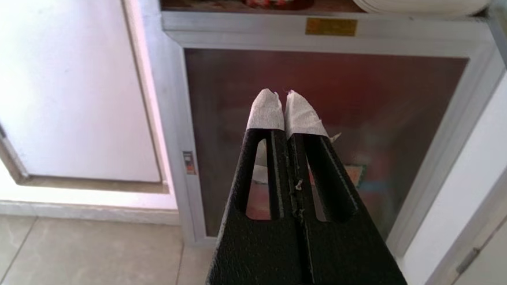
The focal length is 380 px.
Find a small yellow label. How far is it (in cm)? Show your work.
Pixel: (319, 25)
Edges: (306, 26), (355, 27)
Span in pixels = sqrt((355 - 306)**2 + (27 - 26)**2) = 49 px
Physical span ~ 9.0 cm
Depth = focal length * physical span / span in pixels = 380 * 9.0 / 49 = 69.8 cm
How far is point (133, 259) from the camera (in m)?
1.363
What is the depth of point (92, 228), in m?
1.453
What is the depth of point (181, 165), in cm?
96.0
